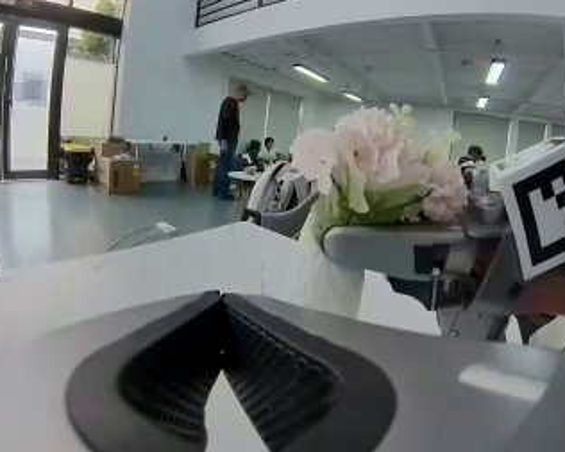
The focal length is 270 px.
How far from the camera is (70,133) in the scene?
324.3cm

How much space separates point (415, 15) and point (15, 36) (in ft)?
17.026

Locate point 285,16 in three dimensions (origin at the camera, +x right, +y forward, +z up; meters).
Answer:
(0.164, 2.909, 2.684)

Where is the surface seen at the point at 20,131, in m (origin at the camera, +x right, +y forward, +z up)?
(-3.779, 2.616, 1.225)

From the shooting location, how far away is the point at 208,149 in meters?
4.985

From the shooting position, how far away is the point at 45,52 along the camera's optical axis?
245.6cm

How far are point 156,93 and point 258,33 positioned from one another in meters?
2.093

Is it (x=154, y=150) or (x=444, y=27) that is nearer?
(x=444, y=27)

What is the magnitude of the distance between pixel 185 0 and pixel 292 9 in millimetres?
2461

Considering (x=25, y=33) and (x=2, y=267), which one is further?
(x=25, y=33)

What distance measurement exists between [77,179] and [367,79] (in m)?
5.956

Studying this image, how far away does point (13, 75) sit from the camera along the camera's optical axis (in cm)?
222.7

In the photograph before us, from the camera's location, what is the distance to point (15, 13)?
1820mm

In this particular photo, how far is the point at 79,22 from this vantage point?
260.1 cm

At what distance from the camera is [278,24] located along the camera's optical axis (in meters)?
2.989

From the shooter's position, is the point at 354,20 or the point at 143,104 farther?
the point at 143,104

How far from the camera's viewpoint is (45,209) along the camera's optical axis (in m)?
2.316

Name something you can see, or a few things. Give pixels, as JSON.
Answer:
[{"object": "flowers", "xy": [371, 159]}]
